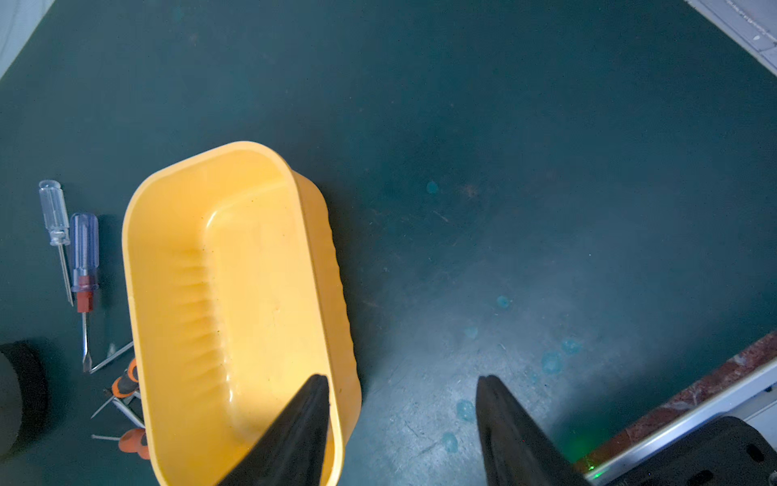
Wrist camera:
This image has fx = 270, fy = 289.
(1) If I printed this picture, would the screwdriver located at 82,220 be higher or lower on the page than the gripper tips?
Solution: In the picture, the screwdriver located at 82,220 appears higher than the gripper tips.
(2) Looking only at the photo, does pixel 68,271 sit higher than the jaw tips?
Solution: Yep.
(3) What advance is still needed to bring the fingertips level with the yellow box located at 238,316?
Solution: 14.8 cm or so.
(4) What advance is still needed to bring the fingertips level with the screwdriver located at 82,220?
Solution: 22.6 cm or so.
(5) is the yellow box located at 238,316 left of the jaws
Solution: yep
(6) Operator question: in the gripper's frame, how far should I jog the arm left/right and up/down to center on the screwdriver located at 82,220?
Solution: Shift 36.4 cm left and 3.4 cm down.
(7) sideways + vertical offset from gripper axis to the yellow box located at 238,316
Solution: It's 15.7 cm left and 9.7 cm down.
